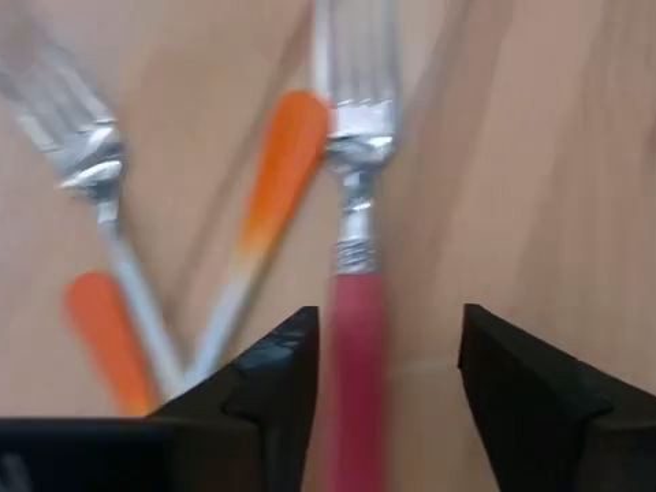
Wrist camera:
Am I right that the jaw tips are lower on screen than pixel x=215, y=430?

No.

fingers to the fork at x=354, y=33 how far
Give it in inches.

The fingertips are 3.7in from the fork at x=354, y=33.

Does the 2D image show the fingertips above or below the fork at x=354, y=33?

The fingertips appear below the fork at x=354, y=33 in the 2D image.

